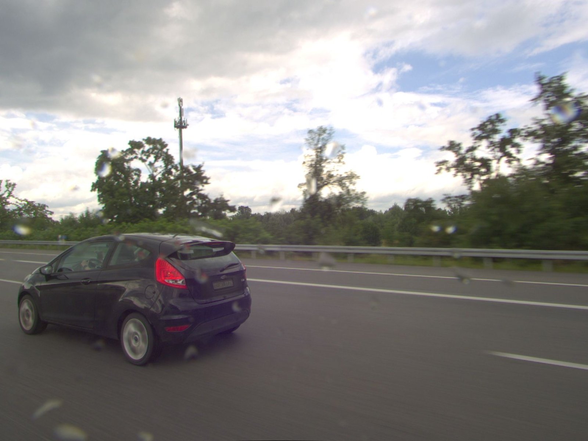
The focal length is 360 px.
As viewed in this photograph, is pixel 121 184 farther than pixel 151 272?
Yes

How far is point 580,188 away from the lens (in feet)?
66.9

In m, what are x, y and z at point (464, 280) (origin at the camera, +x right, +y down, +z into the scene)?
(5.11, 1.75, 11.08)

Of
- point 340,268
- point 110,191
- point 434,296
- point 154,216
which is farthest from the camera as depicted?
point 154,216

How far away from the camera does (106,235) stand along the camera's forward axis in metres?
31.8

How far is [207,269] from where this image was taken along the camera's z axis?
138 inches

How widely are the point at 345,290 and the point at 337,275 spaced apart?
332 cm

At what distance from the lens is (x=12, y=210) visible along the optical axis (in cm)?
5488

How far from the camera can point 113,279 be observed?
4.25 m

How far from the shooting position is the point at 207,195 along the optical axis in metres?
38.0

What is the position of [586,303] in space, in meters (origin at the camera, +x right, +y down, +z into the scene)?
(5.98, 1.64, 7.66)

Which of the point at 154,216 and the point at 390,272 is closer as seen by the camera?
the point at 390,272

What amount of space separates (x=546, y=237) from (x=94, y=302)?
62.1 ft

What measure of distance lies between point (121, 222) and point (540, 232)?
115ft

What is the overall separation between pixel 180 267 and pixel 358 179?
38.4 metres

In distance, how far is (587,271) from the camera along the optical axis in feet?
47.2

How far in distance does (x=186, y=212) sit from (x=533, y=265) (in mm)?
28107

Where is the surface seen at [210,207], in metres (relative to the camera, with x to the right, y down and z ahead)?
(-8.56, -1.29, 36.53)

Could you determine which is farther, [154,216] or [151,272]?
[154,216]

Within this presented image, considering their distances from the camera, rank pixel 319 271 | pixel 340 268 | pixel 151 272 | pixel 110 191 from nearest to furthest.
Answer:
pixel 151 272 < pixel 319 271 < pixel 340 268 < pixel 110 191

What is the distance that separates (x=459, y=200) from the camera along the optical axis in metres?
31.6

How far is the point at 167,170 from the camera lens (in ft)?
142

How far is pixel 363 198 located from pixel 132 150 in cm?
2678
